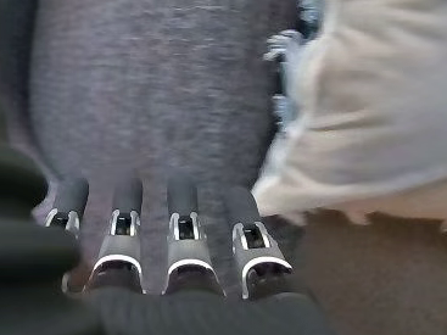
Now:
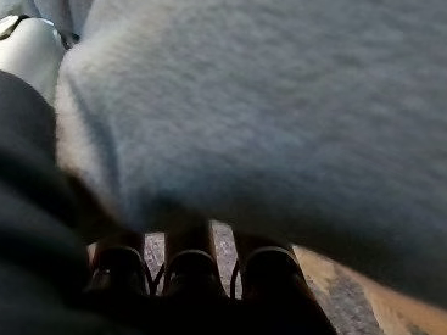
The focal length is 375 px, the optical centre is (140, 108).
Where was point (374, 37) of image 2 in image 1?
out of view
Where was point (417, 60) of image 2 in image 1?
out of view
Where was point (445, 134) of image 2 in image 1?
out of view
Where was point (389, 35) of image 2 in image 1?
out of view
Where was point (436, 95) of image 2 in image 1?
out of view
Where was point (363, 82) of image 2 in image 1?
out of view
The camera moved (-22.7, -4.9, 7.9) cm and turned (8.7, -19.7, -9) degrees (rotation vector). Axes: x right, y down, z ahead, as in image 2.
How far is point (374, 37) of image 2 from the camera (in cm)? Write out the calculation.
Match in image 1: out of view, so can't triangulate
Depth ~ 4.6 cm
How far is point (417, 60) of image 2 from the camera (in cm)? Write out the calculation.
Match in image 1: out of view, so can't triangulate
Depth ~ 4.5 cm
